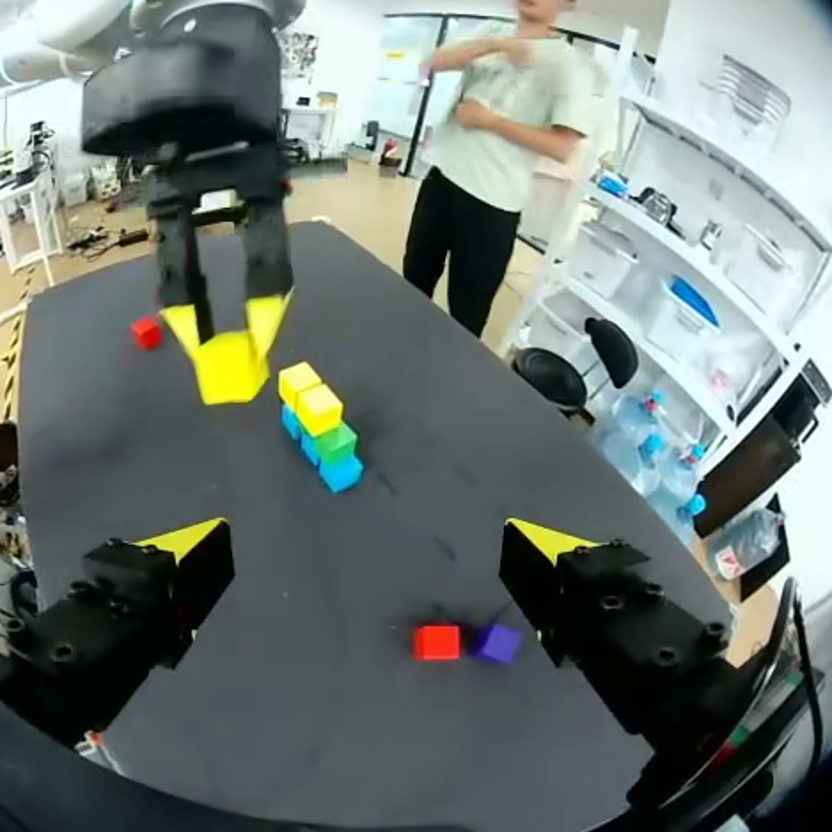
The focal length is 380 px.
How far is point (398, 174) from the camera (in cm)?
377.3
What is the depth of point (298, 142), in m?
3.455
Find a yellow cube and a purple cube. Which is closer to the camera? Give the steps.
Yellow cube: pixel (320, 407), depth: about 32.6 cm
Purple cube: pixel (501, 641), depth: about 26.1 cm
Depths: 26.1 < 32.6
Closer: purple cube
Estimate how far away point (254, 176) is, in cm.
14.5
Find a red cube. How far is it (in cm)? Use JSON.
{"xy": [433, 641], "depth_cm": 25.5}
